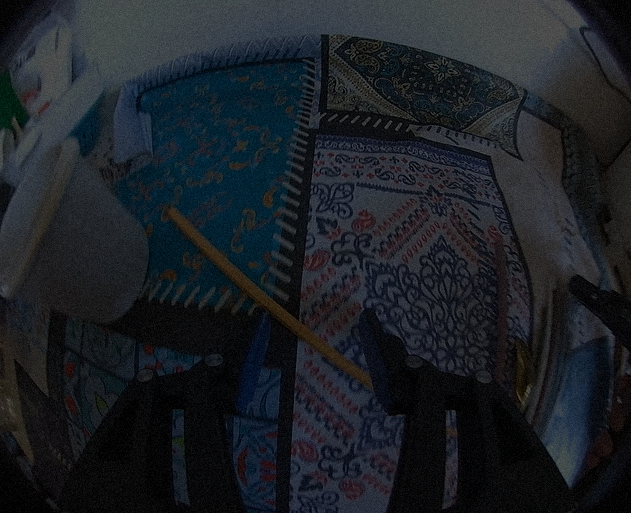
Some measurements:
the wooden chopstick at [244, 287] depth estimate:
13.1cm.
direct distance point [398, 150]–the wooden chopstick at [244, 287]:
15.3cm.
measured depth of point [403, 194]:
16.1cm.
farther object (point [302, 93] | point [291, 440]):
Point [302, 93].
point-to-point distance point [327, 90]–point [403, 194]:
14.4cm.
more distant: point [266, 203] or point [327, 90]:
Point [327, 90].
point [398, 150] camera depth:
17.4cm.
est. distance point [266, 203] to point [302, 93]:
14.3cm.
